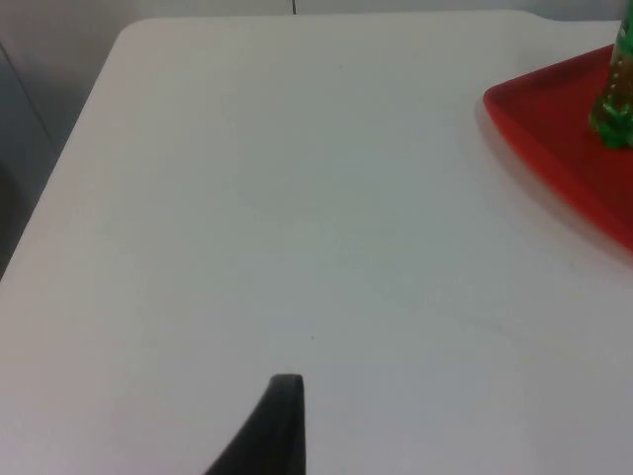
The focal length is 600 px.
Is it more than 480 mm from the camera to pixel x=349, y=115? yes
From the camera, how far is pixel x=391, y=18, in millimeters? That's 729 mm.
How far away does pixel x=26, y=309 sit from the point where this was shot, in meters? Maybe 0.482 m.
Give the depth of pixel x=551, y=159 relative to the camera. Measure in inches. It's 20.6 in away.
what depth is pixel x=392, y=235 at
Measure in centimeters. Estimated at 51.3 cm.
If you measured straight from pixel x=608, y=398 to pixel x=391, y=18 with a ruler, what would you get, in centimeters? The distance is about 50.4 cm.
